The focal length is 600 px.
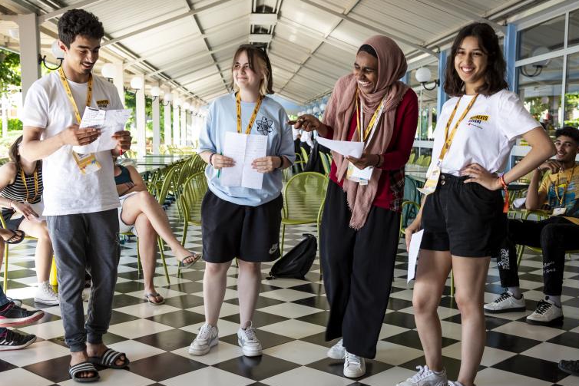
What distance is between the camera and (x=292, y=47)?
1923 cm

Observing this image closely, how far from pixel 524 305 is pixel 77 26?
10.8ft

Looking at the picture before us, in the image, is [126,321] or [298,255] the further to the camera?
[298,255]

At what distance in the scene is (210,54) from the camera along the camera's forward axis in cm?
1806

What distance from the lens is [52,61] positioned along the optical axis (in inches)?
537

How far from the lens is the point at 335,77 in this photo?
67.0 feet

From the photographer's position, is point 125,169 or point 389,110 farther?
point 125,169

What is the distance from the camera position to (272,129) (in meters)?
3.03

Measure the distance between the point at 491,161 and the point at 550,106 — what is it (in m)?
6.01

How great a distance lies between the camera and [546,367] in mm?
3019

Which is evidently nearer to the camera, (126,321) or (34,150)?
(34,150)

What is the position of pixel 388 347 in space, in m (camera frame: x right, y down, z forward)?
(0.54, 0.84, 3.31)

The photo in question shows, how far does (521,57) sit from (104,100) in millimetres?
7206

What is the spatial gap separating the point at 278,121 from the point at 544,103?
19.5 feet

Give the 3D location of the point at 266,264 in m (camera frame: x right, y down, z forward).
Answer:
(-0.22, 0.65, 5.52)

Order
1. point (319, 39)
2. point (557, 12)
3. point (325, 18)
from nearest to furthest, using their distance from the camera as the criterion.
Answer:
point (557, 12) < point (325, 18) < point (319, 39)

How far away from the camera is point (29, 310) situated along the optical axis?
3.56m

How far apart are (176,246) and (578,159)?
4.92m

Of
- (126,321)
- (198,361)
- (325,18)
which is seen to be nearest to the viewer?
(198,361)

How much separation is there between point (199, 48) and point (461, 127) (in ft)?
47.3

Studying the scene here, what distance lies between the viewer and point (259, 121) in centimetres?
301

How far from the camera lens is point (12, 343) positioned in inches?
123

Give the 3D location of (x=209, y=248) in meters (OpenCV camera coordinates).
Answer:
(-0.40, 0.28, 3.03)
